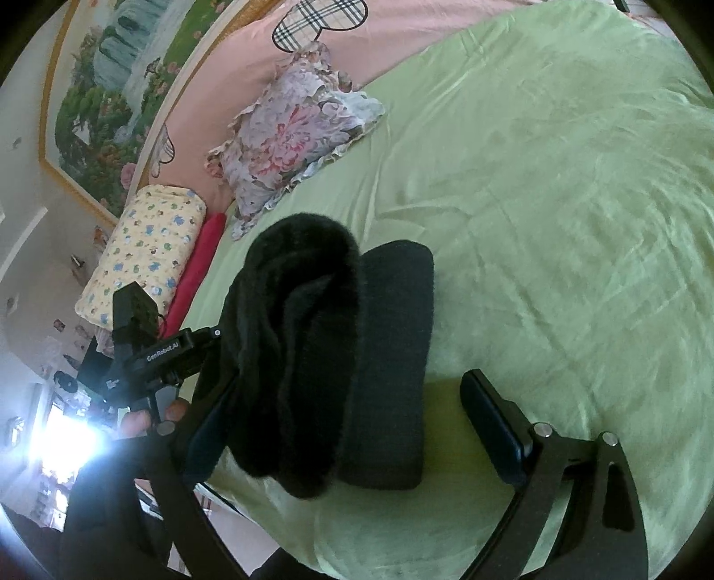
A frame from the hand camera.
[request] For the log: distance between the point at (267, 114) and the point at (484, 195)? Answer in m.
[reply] 0.50
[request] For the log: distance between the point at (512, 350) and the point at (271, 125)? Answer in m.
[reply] 0.57
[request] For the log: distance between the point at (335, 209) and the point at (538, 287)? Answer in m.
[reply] 0.30
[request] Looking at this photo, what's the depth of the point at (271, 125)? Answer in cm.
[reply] 46
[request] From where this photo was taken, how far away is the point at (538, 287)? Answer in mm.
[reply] 106
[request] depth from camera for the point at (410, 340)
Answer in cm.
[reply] 12
